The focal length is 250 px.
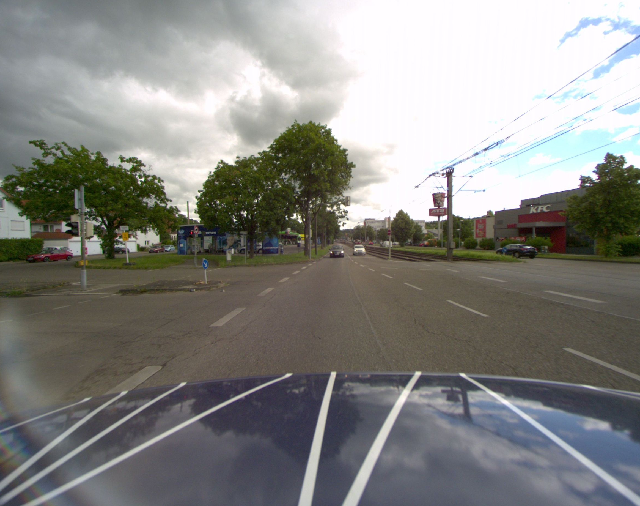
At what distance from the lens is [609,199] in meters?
20.5

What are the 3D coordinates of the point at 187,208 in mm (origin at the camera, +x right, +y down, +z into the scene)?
(-21669, -7327, 42426)

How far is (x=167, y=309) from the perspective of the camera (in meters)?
7.62

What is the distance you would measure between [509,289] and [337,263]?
14863 millimetres

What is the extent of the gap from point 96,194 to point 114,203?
57.1 inches

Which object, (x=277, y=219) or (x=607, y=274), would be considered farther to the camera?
(x=277, y=219)

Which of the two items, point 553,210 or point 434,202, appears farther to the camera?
point 434,202

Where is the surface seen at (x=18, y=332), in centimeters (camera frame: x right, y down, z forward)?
(-663, 174, 596)

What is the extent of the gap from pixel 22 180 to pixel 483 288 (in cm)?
2969

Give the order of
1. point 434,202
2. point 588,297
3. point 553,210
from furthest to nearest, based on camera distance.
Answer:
1. point 434,202
2. point 553,210
3. point 588,297

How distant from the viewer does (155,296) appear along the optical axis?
960 centimetres

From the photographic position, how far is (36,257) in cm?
2966

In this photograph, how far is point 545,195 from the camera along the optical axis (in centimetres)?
4016

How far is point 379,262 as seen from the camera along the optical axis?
22.5 metres

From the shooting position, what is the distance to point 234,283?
1233 cm

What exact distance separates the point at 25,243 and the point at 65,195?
1918 centimetres

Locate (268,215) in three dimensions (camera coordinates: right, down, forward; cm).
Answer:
(-407, -300, 2015)

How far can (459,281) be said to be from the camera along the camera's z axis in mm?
10098

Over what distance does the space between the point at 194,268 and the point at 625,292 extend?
22395 millimetres

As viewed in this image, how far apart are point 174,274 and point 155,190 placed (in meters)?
14.4

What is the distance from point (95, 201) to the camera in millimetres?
19702

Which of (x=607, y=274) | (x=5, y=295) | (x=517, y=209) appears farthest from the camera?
(x=517, y=209)

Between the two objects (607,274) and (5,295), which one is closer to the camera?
(5,295)
